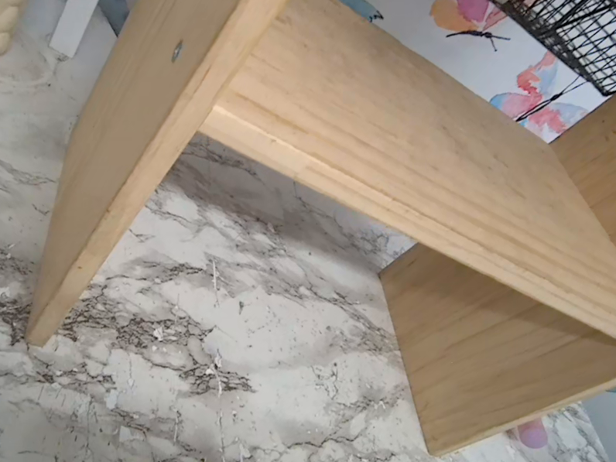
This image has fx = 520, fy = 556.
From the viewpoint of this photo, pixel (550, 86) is 0.743 m away.
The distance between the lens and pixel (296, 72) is 0.271 m.
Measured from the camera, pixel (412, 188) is 0.283 m away.
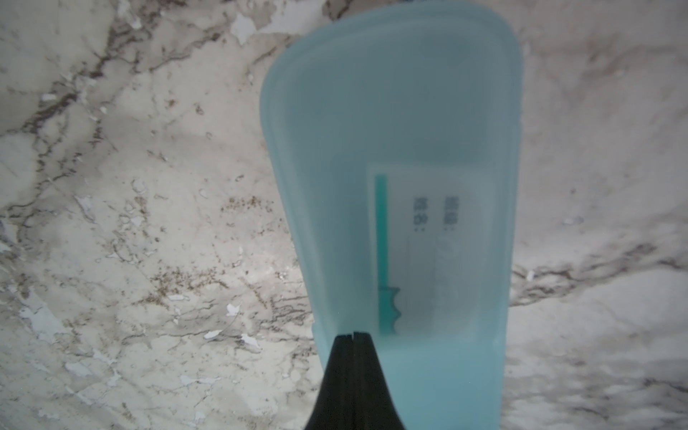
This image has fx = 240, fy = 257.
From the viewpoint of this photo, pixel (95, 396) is 0.159 m away.
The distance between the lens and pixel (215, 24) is 0.078 m.
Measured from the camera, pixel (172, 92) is 0.087 m away.
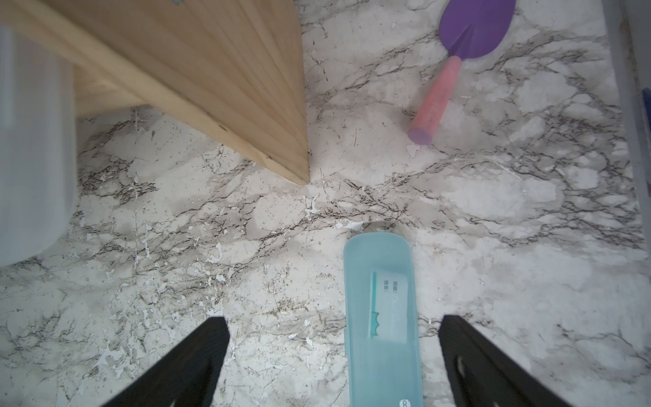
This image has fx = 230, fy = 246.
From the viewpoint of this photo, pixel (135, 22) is 0.064 m away.
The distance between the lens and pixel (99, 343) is 0.304 m.
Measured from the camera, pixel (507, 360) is 0.071 m away.
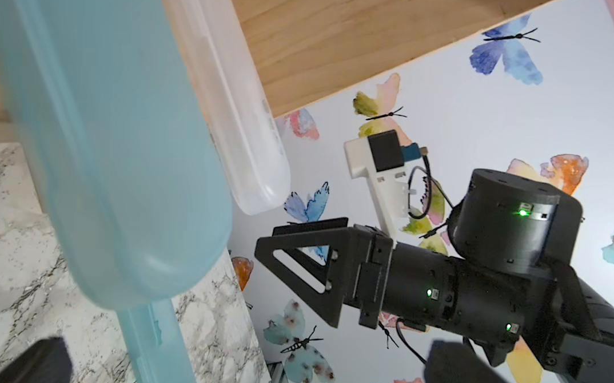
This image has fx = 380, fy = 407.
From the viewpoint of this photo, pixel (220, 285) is 0.656 m away.
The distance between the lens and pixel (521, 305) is 0.295 m.
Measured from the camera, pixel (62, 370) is 0.093 m away.
